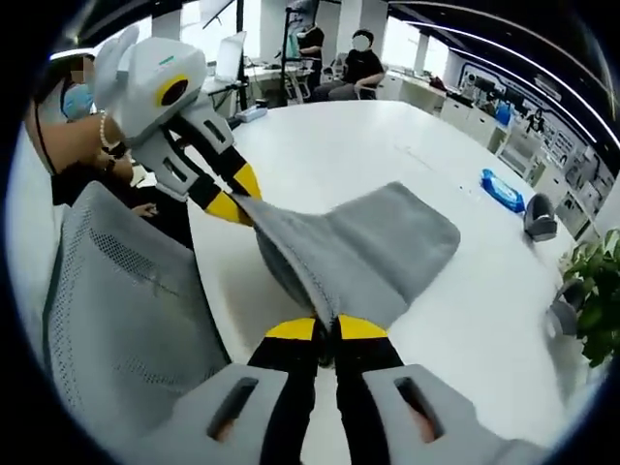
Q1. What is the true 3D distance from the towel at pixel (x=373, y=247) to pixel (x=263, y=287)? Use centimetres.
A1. Roughly 16.0 cm.

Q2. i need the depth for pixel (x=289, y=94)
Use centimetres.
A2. Around 202.7 cm.

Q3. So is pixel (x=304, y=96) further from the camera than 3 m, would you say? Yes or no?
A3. no

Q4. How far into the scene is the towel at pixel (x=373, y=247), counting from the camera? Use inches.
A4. The depth is 11.3 in.

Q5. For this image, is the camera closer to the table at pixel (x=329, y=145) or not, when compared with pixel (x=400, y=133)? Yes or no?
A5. yes

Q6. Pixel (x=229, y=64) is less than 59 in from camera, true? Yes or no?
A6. yes

